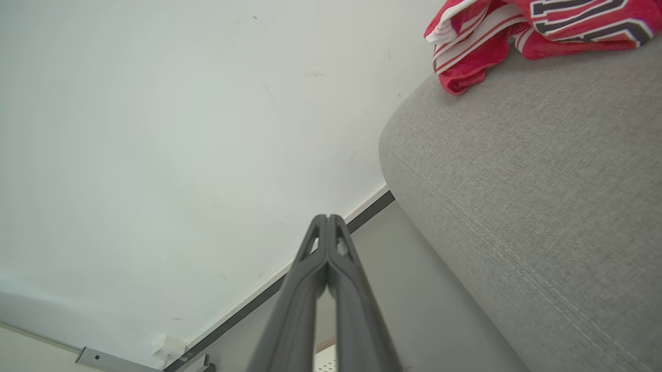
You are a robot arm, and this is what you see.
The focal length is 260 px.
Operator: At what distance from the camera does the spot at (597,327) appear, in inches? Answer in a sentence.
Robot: Along the camera's viewing axis, the spot at (597,327) is 5.3 in out.
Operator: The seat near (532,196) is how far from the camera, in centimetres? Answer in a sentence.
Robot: Along the camera's viewing axis, the seat near (532,196) is 18.4 cm out.
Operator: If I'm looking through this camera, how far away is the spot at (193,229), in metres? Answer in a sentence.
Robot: The spot at (193,229) sits 0.733 m from the camera.
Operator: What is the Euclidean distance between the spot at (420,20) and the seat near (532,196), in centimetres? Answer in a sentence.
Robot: Between the spot at (420,20) and the seat near (532,196), the distance is 56.9 cm.
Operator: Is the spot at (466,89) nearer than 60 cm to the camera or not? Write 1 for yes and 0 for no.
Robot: 1
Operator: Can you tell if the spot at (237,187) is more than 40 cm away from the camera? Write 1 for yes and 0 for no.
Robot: 1
